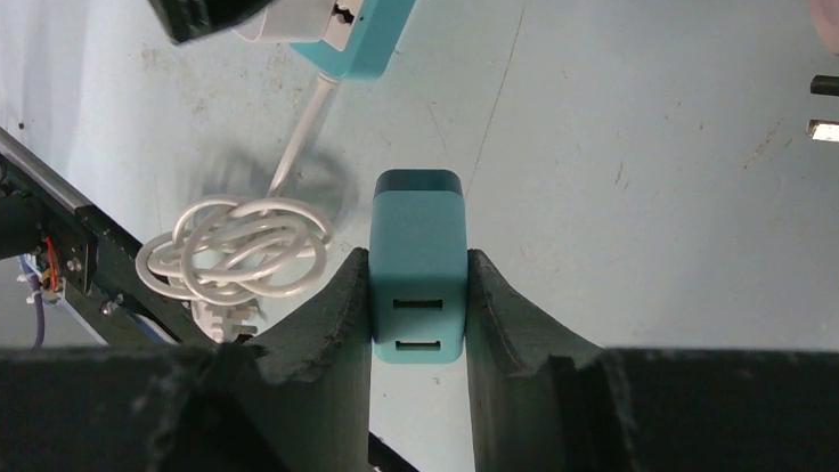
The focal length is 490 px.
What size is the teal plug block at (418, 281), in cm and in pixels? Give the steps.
Real size ≈ 5.5 cm
Edges: (418, 170), (418, 363)
Size in the image = 363 - 170 = 193 px
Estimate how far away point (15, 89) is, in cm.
50.0
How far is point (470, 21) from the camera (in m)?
0.244
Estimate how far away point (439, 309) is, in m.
0.125
